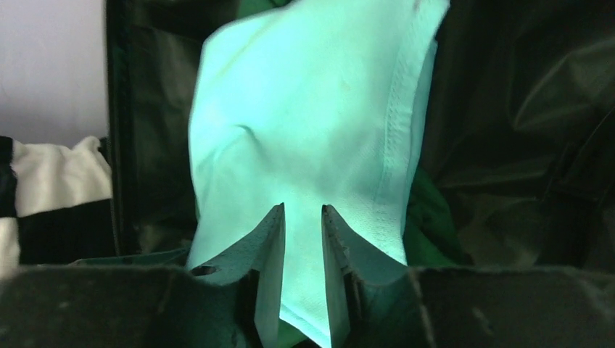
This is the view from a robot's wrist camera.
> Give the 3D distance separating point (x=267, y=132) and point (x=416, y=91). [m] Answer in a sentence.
Point (x=267, y=132) and point (x=416, y=91) sit about 0.108 meters from each other.
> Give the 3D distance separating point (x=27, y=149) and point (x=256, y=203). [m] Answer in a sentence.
Point (x=27, y=149) and point (x=256, y=203) sit about 0.469 meters from each other.
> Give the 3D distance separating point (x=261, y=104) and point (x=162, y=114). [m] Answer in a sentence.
Point (x=261, y=104) and point (x=162, y=114) sit about 0.152 meters from each other.
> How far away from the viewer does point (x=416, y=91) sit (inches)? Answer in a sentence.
From the viewpoint of this photo, point (x=416, y=91) is 6.7 inches away.
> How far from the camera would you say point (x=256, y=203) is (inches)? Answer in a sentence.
From the lens, point (x=256, y=203) is about 9.3 inches away.
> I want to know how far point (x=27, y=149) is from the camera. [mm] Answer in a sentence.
The distance between the lens and point (x=27, y=149) is 481 millimeters.
